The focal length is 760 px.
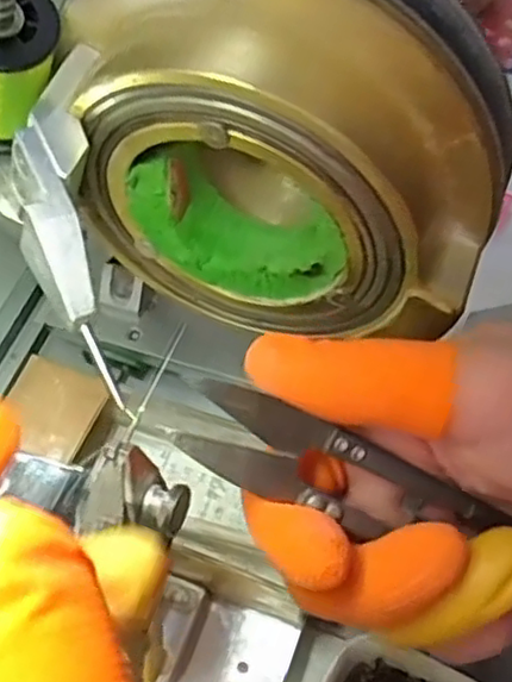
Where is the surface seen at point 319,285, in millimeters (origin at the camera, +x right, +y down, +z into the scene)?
(17, -15, 205)

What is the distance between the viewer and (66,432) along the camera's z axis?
0.871ft

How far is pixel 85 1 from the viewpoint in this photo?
0.582 ft

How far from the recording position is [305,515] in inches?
6.40

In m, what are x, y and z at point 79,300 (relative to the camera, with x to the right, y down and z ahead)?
(-0.039, -0.009, 0.169)

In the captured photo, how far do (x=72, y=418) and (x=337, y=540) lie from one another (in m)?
0.14

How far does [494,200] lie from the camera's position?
0.18 m

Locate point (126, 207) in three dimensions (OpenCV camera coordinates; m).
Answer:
(-0.034, -0.035, 0.204)

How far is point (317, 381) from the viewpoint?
6.28 inches

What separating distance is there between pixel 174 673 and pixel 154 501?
0.12 m

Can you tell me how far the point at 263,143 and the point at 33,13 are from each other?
6.2 centimetres

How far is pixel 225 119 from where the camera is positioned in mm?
163

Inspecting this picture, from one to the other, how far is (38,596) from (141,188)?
126mm

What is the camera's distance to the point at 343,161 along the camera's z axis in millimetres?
160

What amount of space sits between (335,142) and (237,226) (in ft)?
0.22

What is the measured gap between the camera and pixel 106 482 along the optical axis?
0.532ft

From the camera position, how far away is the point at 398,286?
0.19 meters

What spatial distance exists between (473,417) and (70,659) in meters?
0.10
